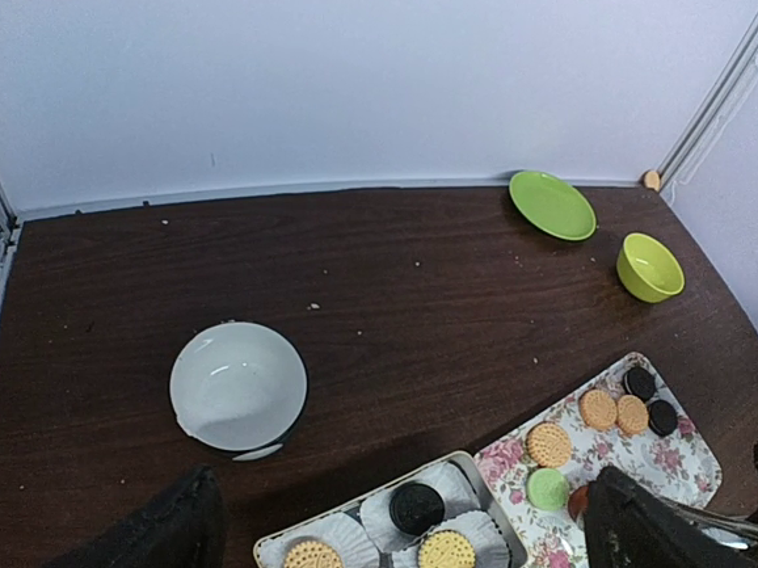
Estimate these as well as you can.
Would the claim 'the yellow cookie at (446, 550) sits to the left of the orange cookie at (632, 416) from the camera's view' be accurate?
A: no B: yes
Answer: B
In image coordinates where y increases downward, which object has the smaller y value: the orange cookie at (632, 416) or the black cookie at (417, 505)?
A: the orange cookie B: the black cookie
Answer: A
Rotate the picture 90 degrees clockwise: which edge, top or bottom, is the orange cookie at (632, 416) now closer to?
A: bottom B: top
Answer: A
